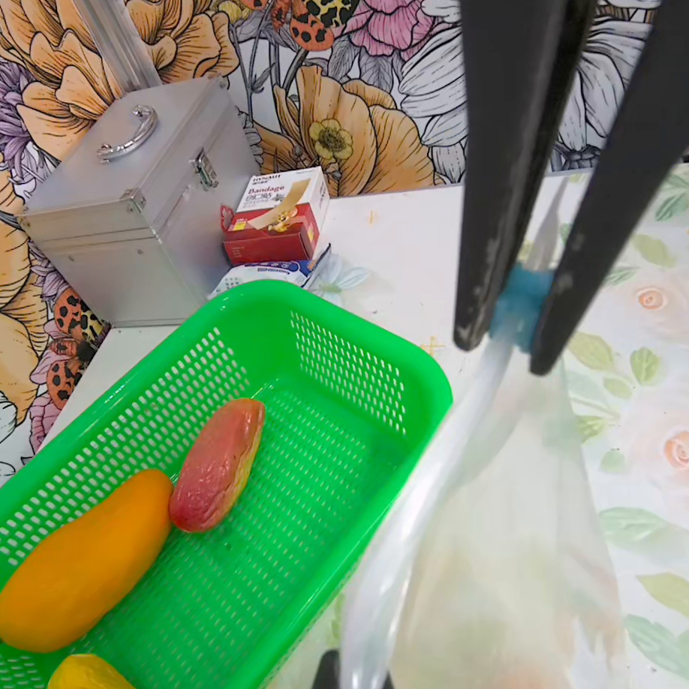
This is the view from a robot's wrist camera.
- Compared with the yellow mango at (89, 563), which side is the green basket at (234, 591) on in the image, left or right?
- Right
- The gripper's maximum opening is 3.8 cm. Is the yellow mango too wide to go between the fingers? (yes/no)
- Yes
